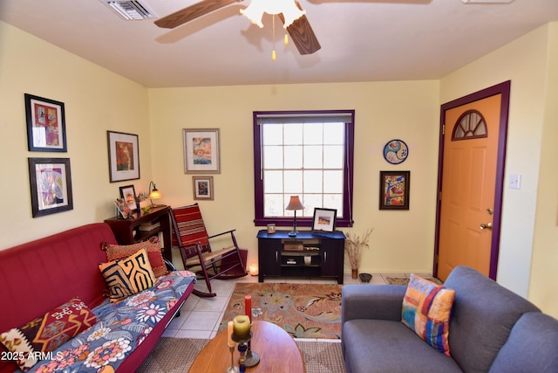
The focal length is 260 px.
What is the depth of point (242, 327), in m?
1.288
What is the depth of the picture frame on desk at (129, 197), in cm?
289.8
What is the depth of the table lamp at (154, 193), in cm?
304.5
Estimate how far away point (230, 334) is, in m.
1.337
